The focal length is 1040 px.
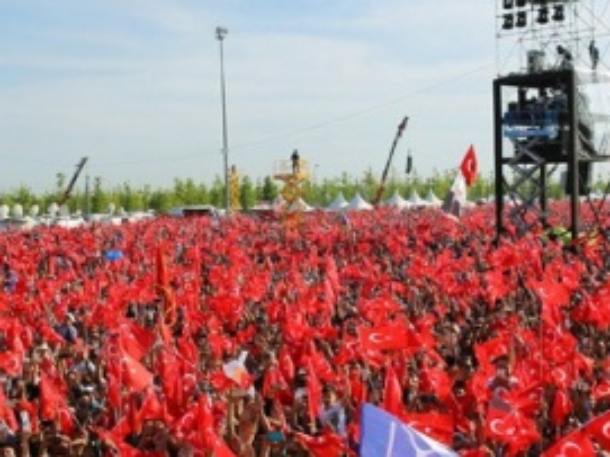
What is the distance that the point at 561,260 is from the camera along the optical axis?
24398 mm

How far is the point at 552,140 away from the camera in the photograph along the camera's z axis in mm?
32437

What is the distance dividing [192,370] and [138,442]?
2428 mm

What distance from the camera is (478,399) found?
31.7 feet

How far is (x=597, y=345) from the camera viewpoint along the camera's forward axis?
14.2 meters

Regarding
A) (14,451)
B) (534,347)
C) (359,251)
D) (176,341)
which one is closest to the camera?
(14,451)

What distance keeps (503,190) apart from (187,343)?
66.8ft

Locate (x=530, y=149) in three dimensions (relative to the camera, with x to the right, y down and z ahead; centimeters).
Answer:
(696, -244, 3273)

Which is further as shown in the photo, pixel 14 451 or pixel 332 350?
pixel 332 350

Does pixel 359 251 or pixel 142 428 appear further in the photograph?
pixel 359 251

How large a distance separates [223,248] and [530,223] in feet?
34.7

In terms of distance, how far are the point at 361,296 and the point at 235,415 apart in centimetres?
962

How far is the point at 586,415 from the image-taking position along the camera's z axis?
10.5 metres

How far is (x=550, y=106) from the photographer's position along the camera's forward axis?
32811 millimetres

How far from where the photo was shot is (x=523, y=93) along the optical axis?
33467mm

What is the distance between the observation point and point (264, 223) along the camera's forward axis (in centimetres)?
4798

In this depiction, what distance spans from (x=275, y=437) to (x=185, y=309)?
8.25 metres

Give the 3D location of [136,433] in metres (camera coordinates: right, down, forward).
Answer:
(-1.62, 1.96, 9.87)

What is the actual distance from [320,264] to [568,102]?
10.0 metres

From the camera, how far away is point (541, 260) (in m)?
24.4

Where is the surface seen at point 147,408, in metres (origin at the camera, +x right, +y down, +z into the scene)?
(-1.51, 1.73, 9.89)

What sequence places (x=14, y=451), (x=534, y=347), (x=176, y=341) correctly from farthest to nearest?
1. (x=176, y=341)
2. (x=534, y=347)
3. (x=14, y=451)
